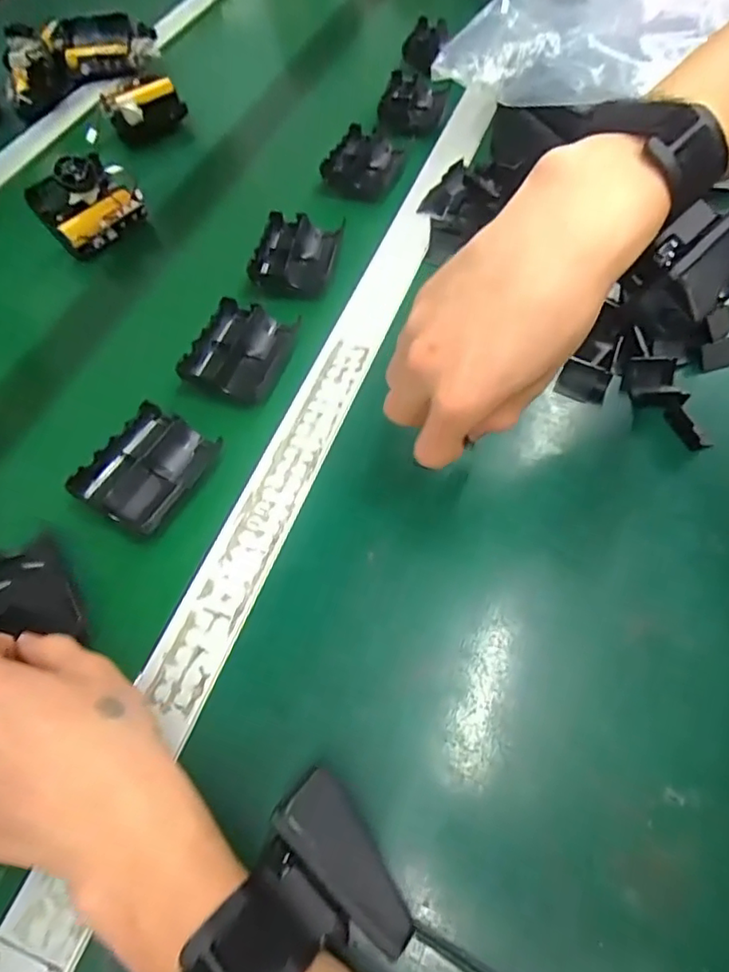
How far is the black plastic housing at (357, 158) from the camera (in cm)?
54.9
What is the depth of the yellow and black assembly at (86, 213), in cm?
51.3
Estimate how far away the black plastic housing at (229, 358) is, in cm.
42.2
